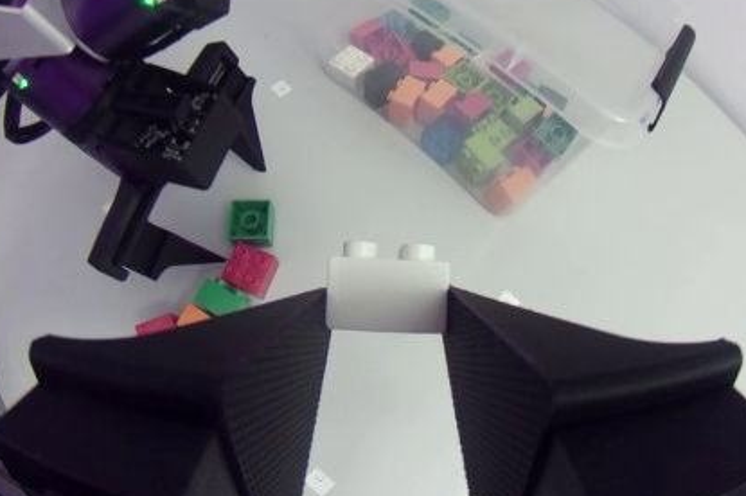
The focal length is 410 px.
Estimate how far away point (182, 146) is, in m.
0.16
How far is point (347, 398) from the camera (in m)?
0.26
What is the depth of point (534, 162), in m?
0.24
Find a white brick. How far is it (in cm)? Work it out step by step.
Location: (387, 304)
Edge pixels: (327, 285), (448, 290)
Size in pixels = √((448 − 327)² + (290 − 285)²) = 121 px
True size ≈ 3.0 cm
Distance = focal length × true size / size in pixels = 410 × 3.0 / 121 = 10.2 cm
